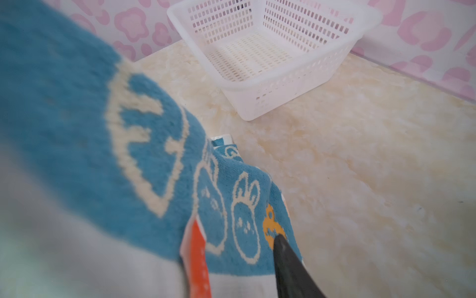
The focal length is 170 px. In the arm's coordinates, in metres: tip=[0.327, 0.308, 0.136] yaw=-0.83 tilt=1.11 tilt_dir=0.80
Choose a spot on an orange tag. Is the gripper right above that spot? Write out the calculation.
Orange tag: at (192, 246)
Spot straight below the gripper: (247, 263)
Gap right in the image ≈ -0.014 m
Gap up in the image ≈ -0.005 m (measured in the arm's xy plane; from this camera angle, the point appears above the landing spot)
Image right, in the arm's axes = (cos(yaw), sin(yaw)) = (cos(-0.83), sin(-0.83)) = (0.675, -0.738)
Image up, in the arm's axes = (-sin(yaw), cos(yaw)) = (0.738, 0.675)
Move = gap right × image right + gap up × image up = -0.014 × (0.675, -0.738) + (-0.005) × (0.738, 0.675) = (-0.013, 0.007) m
Target = tip + move = (0.327, 0.308) + (-0.013, 0.007) = (0.314, 0.315) m
Length of the move = √((-0.013)² + 0.007²) = 0.015 m
Lined up (within 0.02 m)? 0.015 < 0.02, so yes
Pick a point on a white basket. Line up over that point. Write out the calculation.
White basket: at (270, 49)
Spot straight below the gripper: (247, 263)
Gap right in the image ≈ 0.079 m
Gap up in the image ≈ 0.409 m
Image right, in the arm's axes = (cos(yaw), sin(yaw)) = (cos(-0.83), sin(-0.83)) = (0.675, -0.738)
Image up, in the arm's axes = (-sin(yaw), cos(yaw)) = (0.738, 0.675)
Move = gap right × image right + gap up × image up = 0.079 × (0.675, -0.738) + 0.409 × (0.738, 0.675) = (0.355, 0.218) m
Target = tip + move = (0.327, 0.308) + (0.355, 0.218) = (0.682, 0.526) m
Length of the move = √(0.355² + 0.218²) = 0.417 m
Already lined up (within 0.02 m)? 0.417 ≥ 0.02, so no
